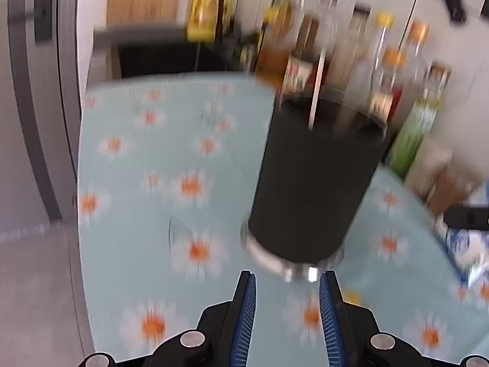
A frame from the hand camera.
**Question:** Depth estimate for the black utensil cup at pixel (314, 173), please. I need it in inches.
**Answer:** Approx. 9.9in

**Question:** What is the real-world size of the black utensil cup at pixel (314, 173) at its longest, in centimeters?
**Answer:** Approx. 17.5cm

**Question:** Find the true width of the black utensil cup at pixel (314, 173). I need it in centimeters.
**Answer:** Approx. 9.7cm

